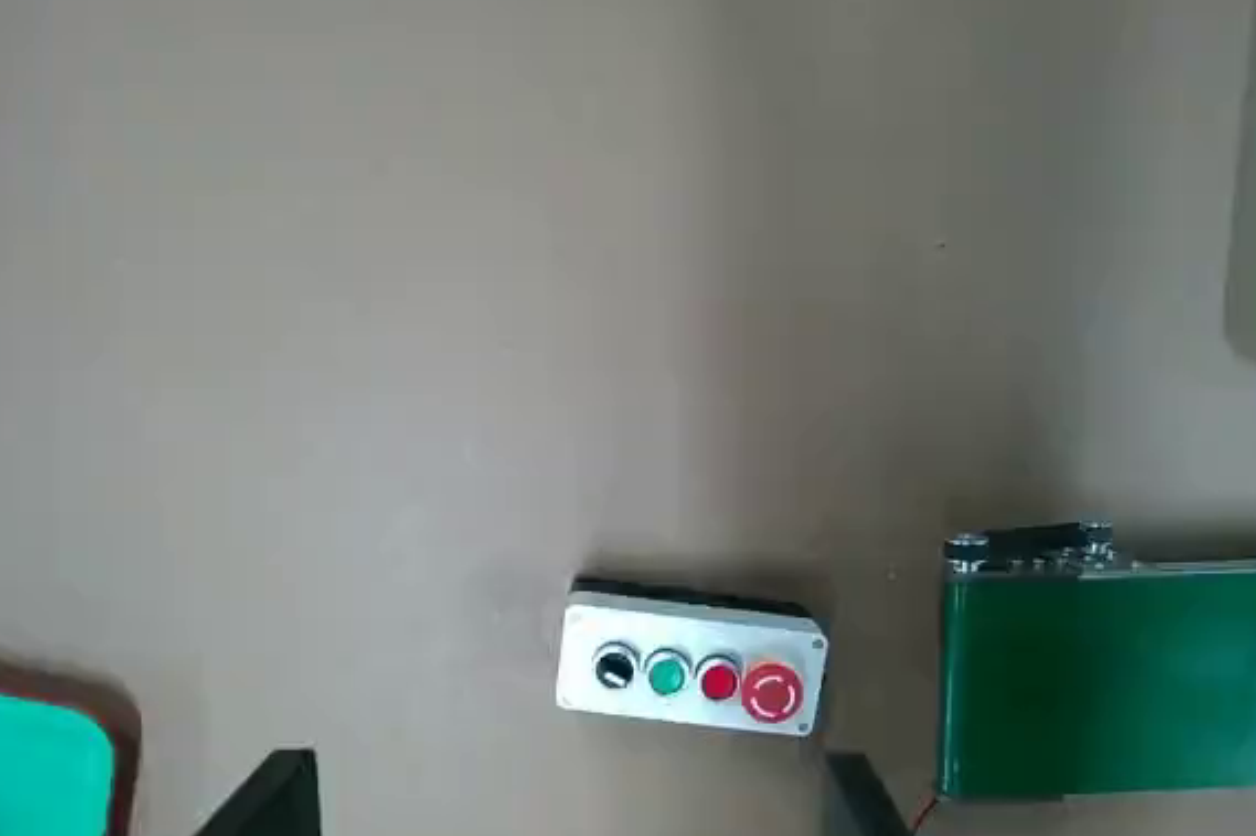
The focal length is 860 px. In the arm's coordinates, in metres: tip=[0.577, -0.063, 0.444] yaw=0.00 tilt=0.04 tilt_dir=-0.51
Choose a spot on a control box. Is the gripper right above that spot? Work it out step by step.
Control box: at (665, 654)
Going straight down, the gripper lands at: (600, 469)
Offset right in the picture ≈ 0.041 m
Offset up in the picture ≈ -0.110 m
Picture right, in the arm's axes = (cos(yaw), sin(yaw)) = (cos(0.00), sin(0.00)) = (1.000, 0.000)
Picture up, in the arm's axes = (-sin(yaw), cos(yaw)) = (0.000, 1.000)
Move = offset right · picture right + offset up · picture up = 0.041 · (1.000, 0.000) + (-0.110) · (0.000, 1.000) = (0.041, -0.110) m
Goal = tip + move = (0.577, -0.063) + (0.041, -0.110) = (0.618, -0.173) m
Distance to move = √(0.041² + (-0.110)²) = 0.117 m
Lined up (within 0.02 m)? 0.117 ≥ 0.02, so no
